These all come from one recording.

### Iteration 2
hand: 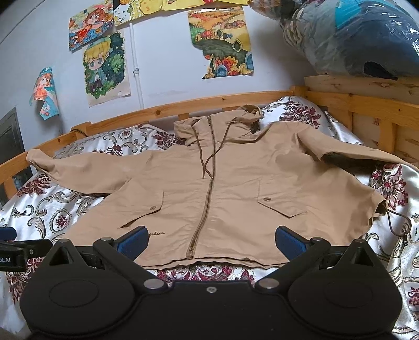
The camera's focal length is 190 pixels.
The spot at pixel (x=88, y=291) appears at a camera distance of 4 centimeters.

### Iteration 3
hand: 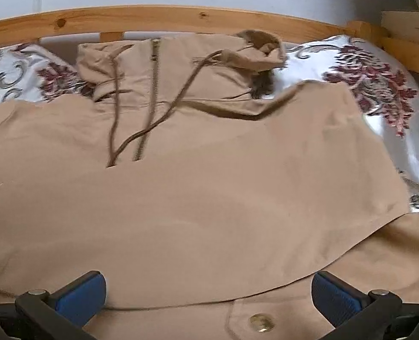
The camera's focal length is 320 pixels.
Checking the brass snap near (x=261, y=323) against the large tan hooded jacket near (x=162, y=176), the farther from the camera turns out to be the large tan hooded jacket.
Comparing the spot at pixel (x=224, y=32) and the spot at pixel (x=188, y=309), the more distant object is the spot at pixel (x=224, y=32).
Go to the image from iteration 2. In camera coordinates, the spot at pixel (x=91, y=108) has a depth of 86 centimeters.
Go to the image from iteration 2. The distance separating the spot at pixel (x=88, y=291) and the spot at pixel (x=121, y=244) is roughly 5 centimeters.
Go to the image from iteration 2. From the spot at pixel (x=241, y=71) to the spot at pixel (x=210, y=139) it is 43 centimeters.
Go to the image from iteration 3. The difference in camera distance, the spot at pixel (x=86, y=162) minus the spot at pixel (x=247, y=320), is 18 centimeters.
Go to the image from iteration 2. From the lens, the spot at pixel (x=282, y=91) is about 79 centimeters away.
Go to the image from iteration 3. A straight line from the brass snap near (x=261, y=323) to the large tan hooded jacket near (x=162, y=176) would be 20 centimeters long.
